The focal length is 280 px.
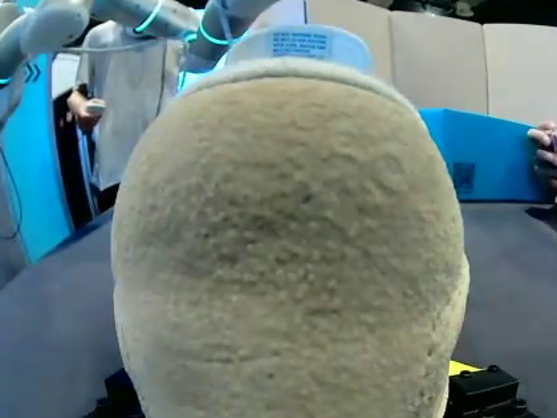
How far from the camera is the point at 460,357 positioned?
10.8 centimetres

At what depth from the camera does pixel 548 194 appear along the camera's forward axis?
347mm

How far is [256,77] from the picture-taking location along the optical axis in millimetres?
54

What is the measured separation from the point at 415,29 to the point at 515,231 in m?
2.22

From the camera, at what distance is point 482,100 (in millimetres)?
1716

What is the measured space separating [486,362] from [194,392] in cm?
14.3

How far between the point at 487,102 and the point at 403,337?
252.7 cm

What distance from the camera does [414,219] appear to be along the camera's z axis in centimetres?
4.8

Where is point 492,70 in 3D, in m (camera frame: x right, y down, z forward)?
(1.656, -1.236, 1.581)

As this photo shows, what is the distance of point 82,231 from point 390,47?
7.390ft

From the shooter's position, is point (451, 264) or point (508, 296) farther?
point (508, 296)

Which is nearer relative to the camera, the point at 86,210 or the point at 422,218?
the point at 422,218

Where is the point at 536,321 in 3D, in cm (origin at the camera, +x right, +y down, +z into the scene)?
(16.8, 6.7, 11.3)

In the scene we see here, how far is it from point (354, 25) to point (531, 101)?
1.42 m

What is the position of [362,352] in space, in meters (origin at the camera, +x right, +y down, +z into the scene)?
(0.015, 0.025, 0.044)

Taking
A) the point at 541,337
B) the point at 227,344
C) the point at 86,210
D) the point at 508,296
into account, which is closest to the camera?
the point at 227,344

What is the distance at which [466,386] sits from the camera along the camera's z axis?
52 millimetres

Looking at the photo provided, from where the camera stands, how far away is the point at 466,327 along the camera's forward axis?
0.13 meters

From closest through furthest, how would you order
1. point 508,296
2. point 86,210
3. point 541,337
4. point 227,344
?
point 227,344, point 541,337, point 508,296, point 86,210

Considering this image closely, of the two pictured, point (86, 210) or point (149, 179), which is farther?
point (86, 210)

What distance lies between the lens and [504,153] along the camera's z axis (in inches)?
13.22

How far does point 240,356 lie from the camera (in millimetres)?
44

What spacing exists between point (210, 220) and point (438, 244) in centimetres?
4.4
